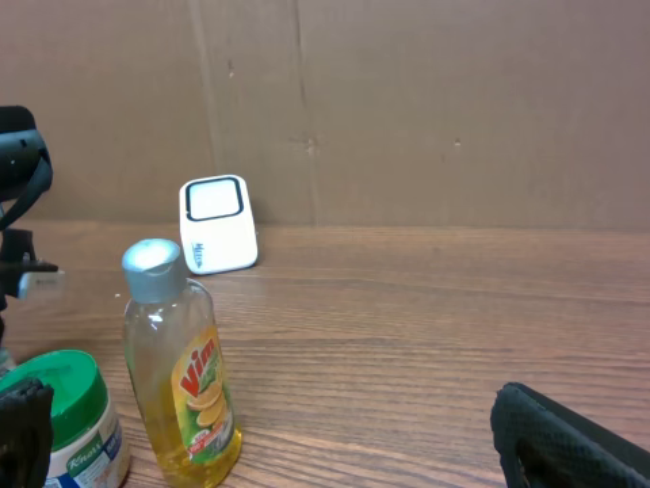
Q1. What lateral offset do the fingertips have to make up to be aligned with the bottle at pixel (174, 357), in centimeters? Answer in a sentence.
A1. Lining my fingers up with the bottle at pixel (174, 357) takes a sideways move of 6 cm to the left.

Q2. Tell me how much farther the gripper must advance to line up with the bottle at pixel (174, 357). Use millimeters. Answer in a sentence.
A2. The axial distance from the jaws to the bottle at pixel (174, 357) is 119 mm.

